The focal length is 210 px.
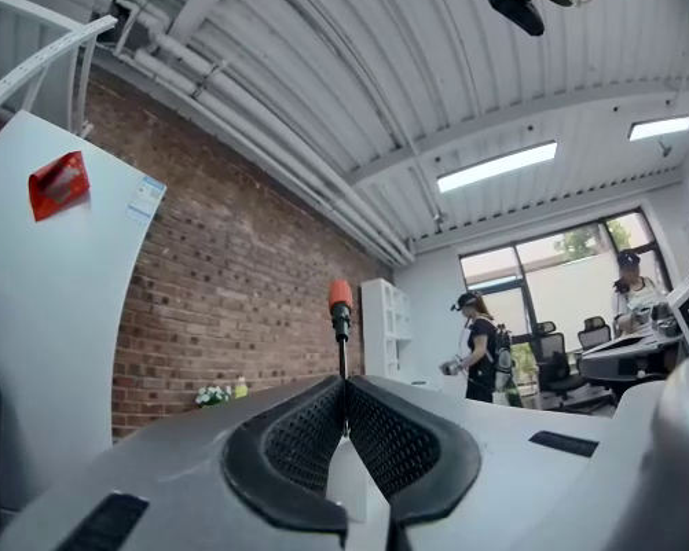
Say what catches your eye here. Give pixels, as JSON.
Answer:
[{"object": "screwdriver", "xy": [340, 320]}]

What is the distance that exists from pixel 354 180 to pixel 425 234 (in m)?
1.814

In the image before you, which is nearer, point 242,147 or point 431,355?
point 242,147

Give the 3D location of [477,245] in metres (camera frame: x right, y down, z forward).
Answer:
(2.144, -0.486, 3.021)

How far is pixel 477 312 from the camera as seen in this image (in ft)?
5.116

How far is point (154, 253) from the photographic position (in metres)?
0.826

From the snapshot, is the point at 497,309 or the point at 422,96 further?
the point at 497,309

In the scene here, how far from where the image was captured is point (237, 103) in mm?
1068

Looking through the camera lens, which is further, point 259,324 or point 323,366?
point 323,366

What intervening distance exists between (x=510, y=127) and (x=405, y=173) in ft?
3.746

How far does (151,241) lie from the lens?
32.24 inches

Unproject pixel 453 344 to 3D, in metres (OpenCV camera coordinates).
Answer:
(1.587, 1.004, 2.777)

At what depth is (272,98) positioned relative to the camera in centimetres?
129.6

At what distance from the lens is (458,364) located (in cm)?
138.3

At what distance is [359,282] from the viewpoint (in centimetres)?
253.8

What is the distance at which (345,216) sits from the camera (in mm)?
2241

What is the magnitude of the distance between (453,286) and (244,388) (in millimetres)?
3042

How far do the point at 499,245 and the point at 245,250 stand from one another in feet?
12.086
